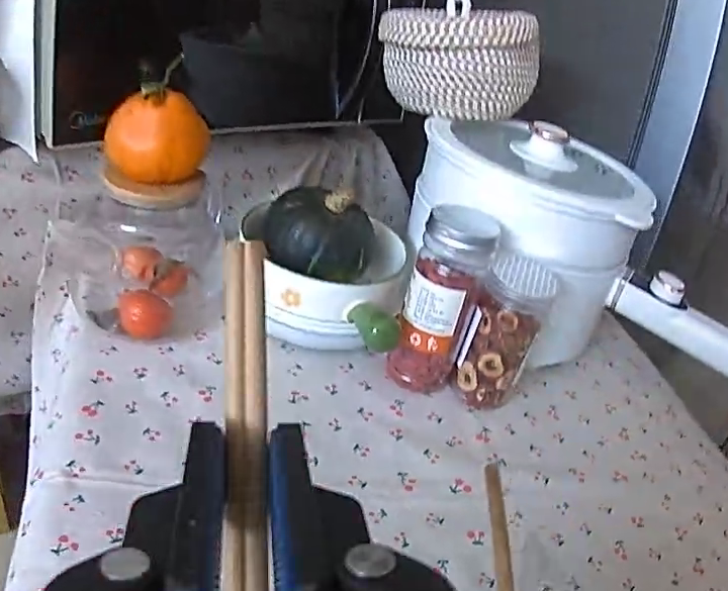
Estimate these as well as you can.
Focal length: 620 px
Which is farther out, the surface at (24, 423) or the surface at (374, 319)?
Probably the surface at (24, 423).
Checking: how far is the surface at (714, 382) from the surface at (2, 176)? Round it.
Straight line: 137 centimetres.
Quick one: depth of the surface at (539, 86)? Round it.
Its depth is about 80 centimetres.
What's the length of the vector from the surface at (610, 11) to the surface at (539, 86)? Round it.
The distance is about 15 centimetres.
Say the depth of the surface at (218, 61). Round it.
I'd estimate 56 centimetres.
